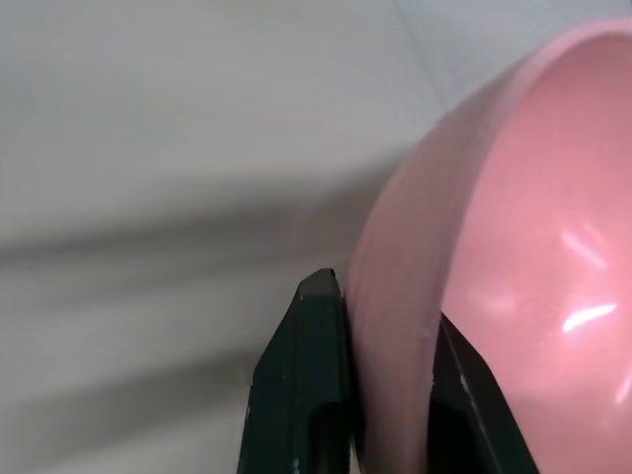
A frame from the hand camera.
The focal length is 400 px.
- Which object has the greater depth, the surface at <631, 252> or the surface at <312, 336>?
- the surface at <631, 252>
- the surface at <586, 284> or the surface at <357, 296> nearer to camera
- the surface at <357, 296>
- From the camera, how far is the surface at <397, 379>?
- 6.2 cm
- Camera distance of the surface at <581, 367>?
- 15.4 cm
